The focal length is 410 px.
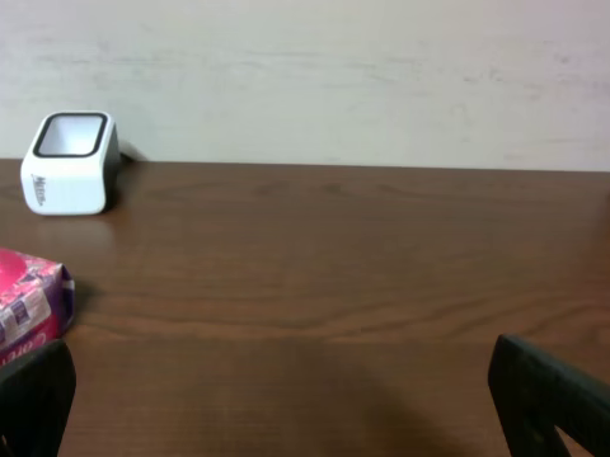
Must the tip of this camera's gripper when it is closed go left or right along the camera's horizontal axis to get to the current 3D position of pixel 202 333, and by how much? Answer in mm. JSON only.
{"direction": "left", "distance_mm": 74}

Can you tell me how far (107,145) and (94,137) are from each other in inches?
0.92

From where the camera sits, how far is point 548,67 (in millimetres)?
594

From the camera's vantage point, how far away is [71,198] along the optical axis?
440 mm

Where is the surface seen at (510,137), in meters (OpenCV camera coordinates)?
(0.308, -0.137, 0.642)

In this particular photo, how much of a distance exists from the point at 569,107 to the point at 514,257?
1.056ft

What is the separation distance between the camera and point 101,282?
0.36 m

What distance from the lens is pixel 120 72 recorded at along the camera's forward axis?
0.53 metres

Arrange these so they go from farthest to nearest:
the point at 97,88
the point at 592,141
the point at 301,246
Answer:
the point at 592,141
the point at 97,88
the point at 301,246

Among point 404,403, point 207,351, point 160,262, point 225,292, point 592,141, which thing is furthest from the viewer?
point 592,141

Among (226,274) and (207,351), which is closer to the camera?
(207,351)

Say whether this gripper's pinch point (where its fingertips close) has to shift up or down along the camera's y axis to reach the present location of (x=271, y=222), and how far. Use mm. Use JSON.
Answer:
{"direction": "up", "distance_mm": 41}

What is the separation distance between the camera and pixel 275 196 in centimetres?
52.9

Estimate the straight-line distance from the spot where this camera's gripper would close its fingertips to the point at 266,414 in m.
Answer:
0.19

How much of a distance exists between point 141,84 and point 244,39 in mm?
152

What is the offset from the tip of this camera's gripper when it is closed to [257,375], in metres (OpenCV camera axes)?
(-0.027, 0.070, 0.197)

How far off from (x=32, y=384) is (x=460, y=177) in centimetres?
62.1

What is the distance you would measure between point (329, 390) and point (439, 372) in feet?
0.27

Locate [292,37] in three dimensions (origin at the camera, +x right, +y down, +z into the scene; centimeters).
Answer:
(-1.7, -25.0, 53.6)

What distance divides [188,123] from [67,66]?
6.76 inches

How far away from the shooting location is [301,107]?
0.58 m

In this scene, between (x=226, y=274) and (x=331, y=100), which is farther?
(x=331, y=100)

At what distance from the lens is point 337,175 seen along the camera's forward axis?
0.60 m

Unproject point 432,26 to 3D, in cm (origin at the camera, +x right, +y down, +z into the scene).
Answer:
(16.6, -26.5, 54.8)

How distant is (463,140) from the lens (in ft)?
2.09

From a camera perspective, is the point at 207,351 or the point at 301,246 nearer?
the point at 207,351

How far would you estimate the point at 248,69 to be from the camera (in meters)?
0.55
